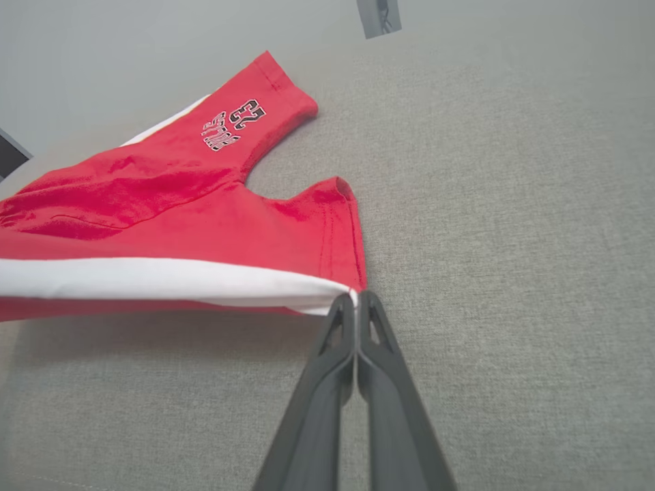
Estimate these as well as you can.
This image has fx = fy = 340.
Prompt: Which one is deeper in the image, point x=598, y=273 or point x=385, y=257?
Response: point x=385, y=257

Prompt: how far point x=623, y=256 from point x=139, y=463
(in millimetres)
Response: 269 mm

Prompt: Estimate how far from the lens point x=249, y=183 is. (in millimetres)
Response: 284 mm

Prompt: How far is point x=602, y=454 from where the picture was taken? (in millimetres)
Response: 110 mm

